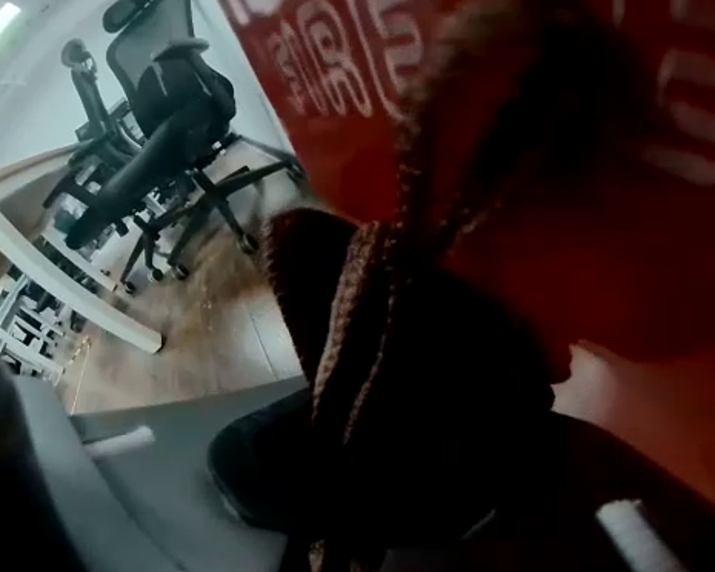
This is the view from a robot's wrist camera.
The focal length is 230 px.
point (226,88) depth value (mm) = 521
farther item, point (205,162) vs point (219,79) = point (205,162)
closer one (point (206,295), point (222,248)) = point (206,295)
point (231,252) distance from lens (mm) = 689
